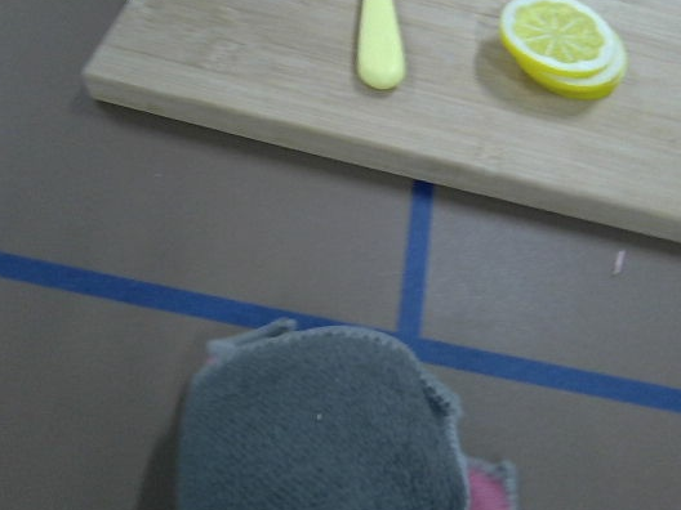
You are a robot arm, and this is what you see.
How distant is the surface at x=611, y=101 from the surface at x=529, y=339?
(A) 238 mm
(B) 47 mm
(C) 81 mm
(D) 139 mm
D
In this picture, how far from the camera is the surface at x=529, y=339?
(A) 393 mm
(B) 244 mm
B
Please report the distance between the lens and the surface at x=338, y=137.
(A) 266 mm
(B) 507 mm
A
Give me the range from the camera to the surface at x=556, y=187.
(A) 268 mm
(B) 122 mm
A
